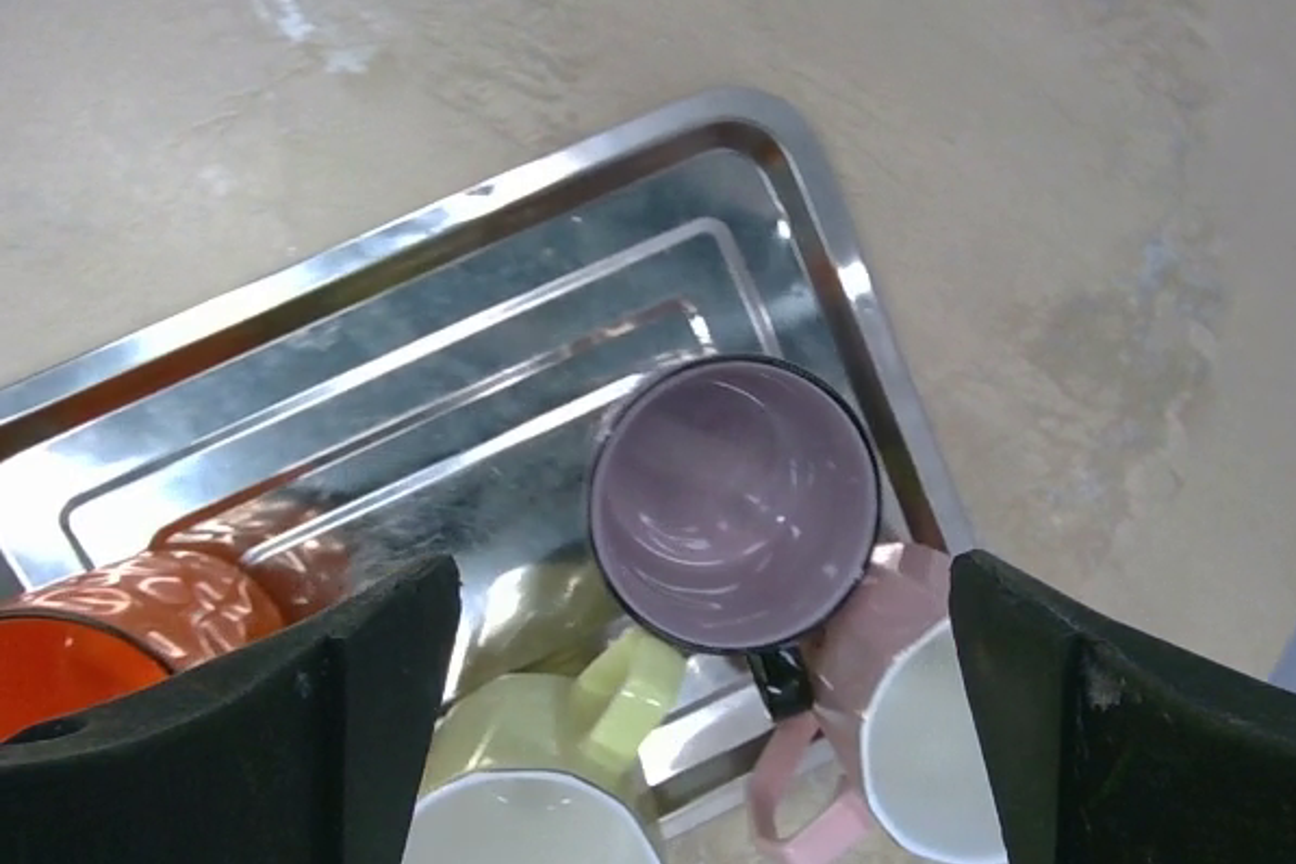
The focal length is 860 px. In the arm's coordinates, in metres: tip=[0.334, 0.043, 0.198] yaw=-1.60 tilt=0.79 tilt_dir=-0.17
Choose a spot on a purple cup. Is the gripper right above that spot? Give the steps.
Purple cup: pixel (734, 498)
Where the gripper would land: (638, 467)
Offset right in the picture ~ 0.037 m
Offset up in the picture ~ -0.014 m
Picture right, in the arm's axes = (cos(yaw), sin(yaw)) = (cos(-1.60), sin(-1.60)) = (-0.029, -1.000)
Picture up, in the arm's axes = (-sin(yaw), cos(yaw)) = (1.000, -0.029)
Move = offset right * picture right + offset up * picture up = 0.037 * (-0.029, -1.000) + (-0.014) * (1.000, -0.029) = (-0.015, -0.037) m
New position = tip + move = (0.334, 0.043) + (-0.015, -0.037) = (0.319, 0.006) m
Length of the move = sqrt((-0.015)**2 + (-0.037)**2) = 0.040 m
Lined up (within 0.02 m)? 0.040 >= 0.02, so no
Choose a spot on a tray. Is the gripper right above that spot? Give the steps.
Tray: pixel (417, 378)
Where the gripper would land: (638, 467)
Offset right in the picture ~ -0.082 m
Offset up in the picture ~ 0.034 m
Picture right, in the arm's axes = (cos(yaw), sin(yaw)) = (cos(-1.60), sin(-1.60)) = (-0.029, -1.000)
Picture up, in the arm's axes = (-sin(yaw), cos(yaw)) = (1.000, -0.029)
Move = offset right * picture right + offset up * picture up = -0.082 * (-0.029, -1.000) + 0.034 * (1.000, -0.029) = (0.036, 0.081) m
New position = tip + move = (0.334, 0.043) + (0.036, 0.081) = (0.370, 0.124) m
Length of the move = sqrt(0.036**2 + 0.081**2) = 0.089 m
Lined up (within 0.02 m)? 0.089 >= 0.02, so no
